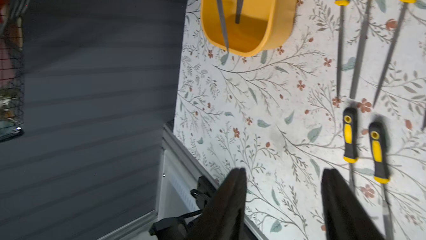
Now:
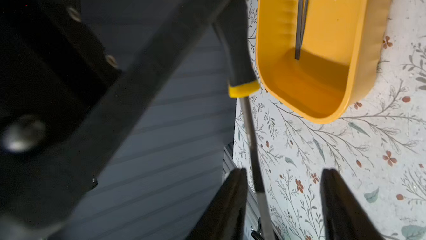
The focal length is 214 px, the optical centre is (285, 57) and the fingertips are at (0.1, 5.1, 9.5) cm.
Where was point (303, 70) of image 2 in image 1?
[241, 30]
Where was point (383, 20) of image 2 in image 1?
out of view
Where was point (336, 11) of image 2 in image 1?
out of view
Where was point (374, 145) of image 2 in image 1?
[291, 79]
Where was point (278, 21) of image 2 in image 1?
out of view
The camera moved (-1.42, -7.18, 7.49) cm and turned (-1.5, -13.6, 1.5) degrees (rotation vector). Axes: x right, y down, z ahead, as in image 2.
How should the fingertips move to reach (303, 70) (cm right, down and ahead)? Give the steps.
Same point in image 1: (241, 30)
Lens distortion: small, but non-square pixels can throw off triangulation
Estimated depth ≈ 31.9 cm
Right of the camera ≈ 2.6 cm
Down from the camera ≈ 1.8 cm
Offset = (right, down, depth) - fingertips = (2.6, 1.8, 31.9) - (0.1, 5.1, 9.5) = (2.5, -3.3, 22.4) cm
Would closing now pinch that exact spot? no
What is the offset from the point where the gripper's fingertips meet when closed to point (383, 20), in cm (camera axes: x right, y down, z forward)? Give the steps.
Same point in image 1: out of view, so can't triangulate
Estimated depth ≈ 20.7 cm
Right of the camera ≈ 9.5 cm
Down from the camera ≈ -3.3 cm
Offset = (right, down, depth) - fingertips = (9.5, -3.3, 20.7) - (0.1, 5.1, 9.5) = (9.4, -8.4, 11.2) cm
Would closing now pinch that exact spot? no
